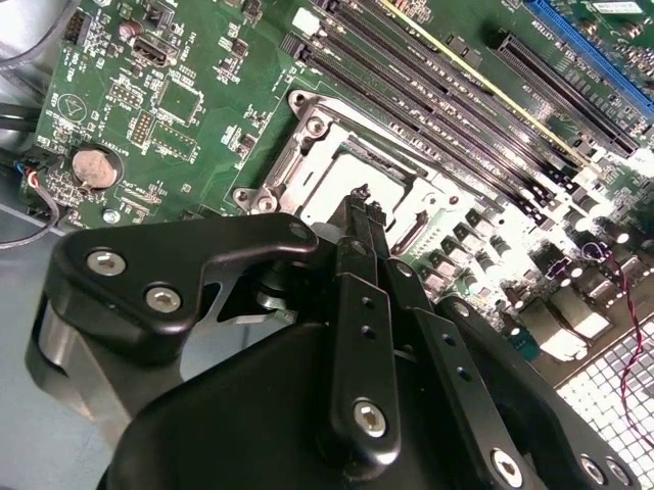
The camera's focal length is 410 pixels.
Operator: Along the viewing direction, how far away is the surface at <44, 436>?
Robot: 5 inches
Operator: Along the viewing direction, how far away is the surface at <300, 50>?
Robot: 6 inches
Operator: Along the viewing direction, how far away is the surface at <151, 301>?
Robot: 3 inches
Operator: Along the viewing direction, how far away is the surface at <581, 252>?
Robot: 8 inches
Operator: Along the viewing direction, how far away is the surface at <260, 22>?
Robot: 7 inches
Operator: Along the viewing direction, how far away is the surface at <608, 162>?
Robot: 8 inches
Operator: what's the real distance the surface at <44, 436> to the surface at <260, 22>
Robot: 7 inches
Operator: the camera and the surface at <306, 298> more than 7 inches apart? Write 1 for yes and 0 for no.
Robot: 0
